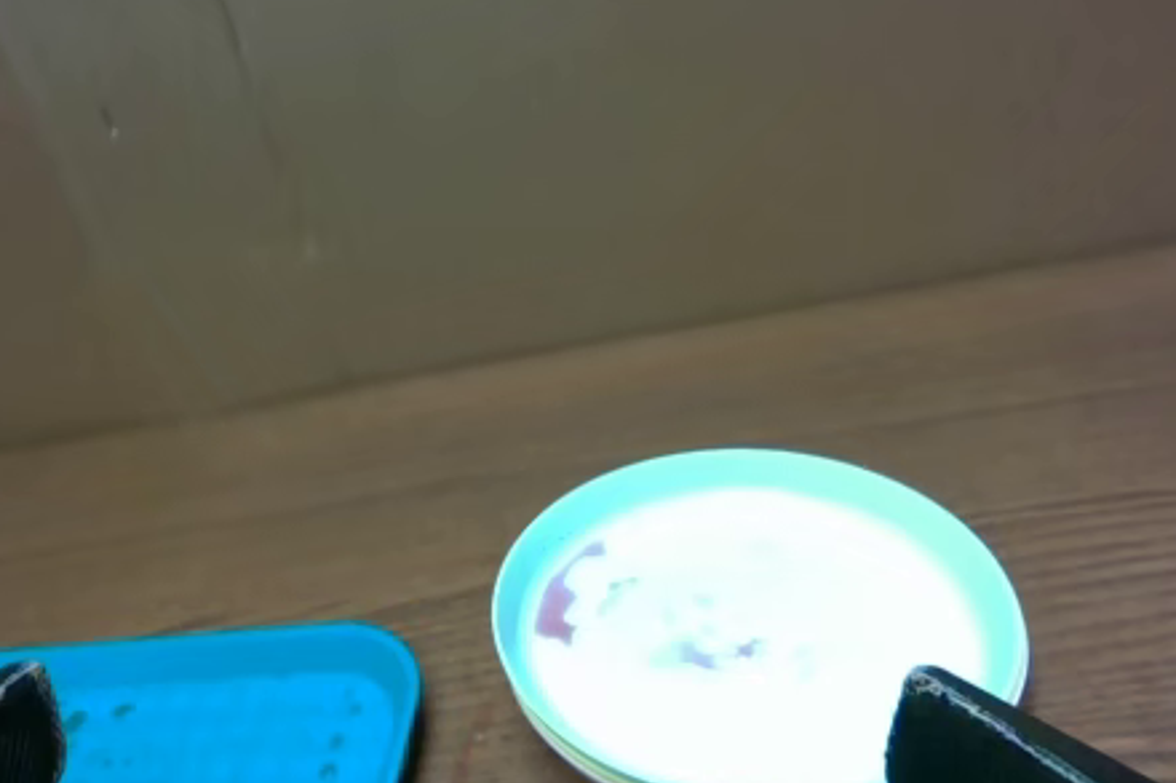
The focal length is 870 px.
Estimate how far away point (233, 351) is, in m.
0.660
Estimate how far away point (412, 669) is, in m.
0.347
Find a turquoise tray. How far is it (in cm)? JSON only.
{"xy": [159, 701], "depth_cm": 38.3}
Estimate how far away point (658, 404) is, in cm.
52.9
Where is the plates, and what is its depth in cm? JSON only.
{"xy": [760, 623], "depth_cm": 33.3}
